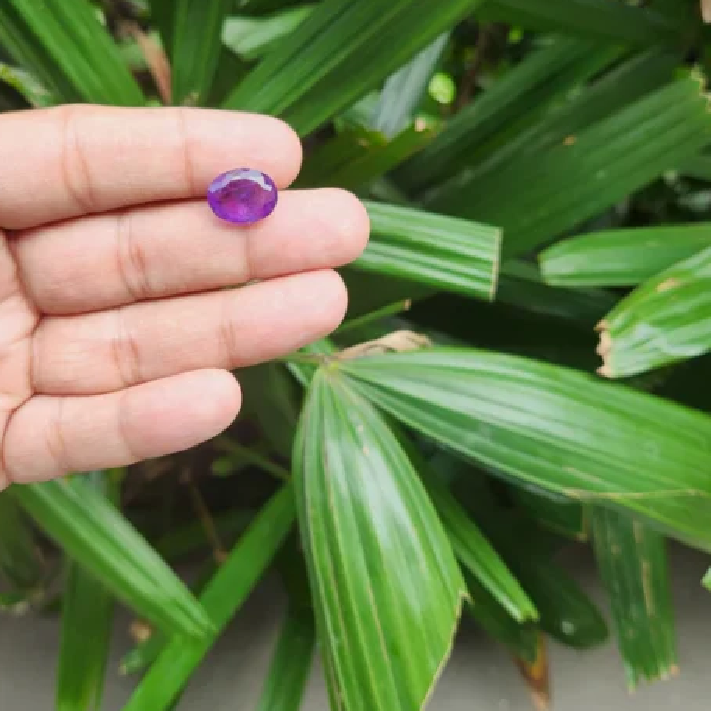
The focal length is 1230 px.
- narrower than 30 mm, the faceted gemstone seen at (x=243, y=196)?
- yes
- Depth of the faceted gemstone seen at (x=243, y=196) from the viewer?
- 264 mm
